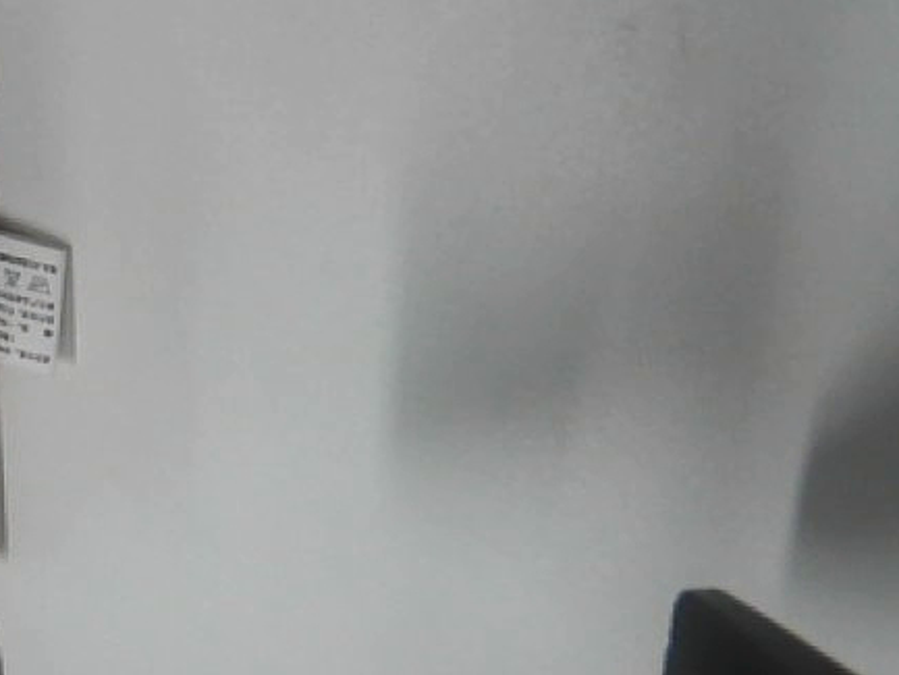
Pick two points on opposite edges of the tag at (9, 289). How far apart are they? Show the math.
Physical size ≈ 2.6 cm
Endpoints: (2, 360), (15, 236)
Size in pixels = √((15 - 2)² + (360 - 236)²) = 125 px
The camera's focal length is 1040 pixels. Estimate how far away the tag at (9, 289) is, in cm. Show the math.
Depth = focal length · physical size / size in pixels = 1040 · 2.6 / 125 = 21.6 cm
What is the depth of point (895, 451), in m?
0.132
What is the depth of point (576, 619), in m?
0.162
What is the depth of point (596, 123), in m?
0.139
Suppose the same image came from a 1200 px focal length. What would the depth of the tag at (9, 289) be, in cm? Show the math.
Depth = focal length · physical size / size in pixels = 1200 · 2.6 / 125 = 25.0 cm
